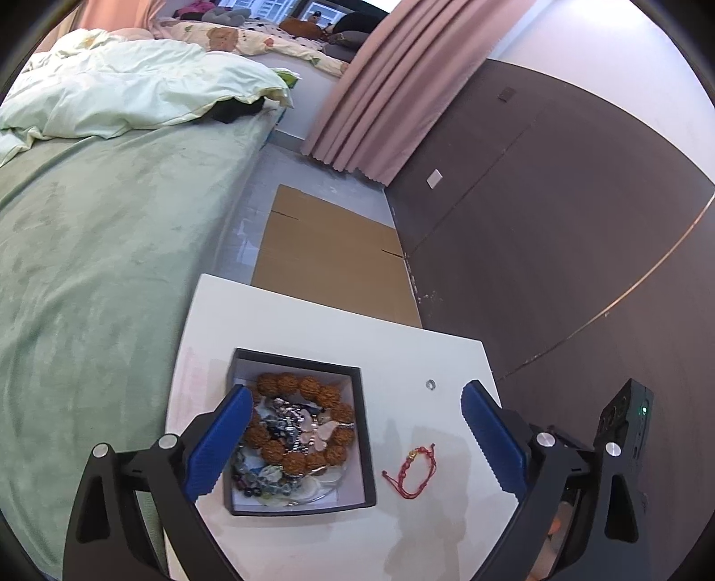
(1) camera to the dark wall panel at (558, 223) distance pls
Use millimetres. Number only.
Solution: 653
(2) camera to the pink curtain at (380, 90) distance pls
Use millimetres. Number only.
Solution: 1115
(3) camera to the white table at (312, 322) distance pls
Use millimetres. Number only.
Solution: 303
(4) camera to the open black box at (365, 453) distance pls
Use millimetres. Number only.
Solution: 190
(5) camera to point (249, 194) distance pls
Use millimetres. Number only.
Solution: 1067
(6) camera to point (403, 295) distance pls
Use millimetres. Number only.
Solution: 1191
